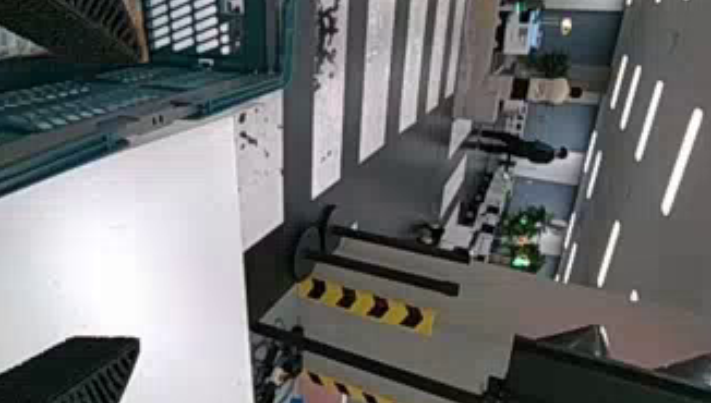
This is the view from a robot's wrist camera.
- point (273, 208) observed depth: 7.6ft.
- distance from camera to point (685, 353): 8.0ft.
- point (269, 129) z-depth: 7.0ft.
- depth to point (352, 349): 9.1ft.
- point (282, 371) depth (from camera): 8.8ft.
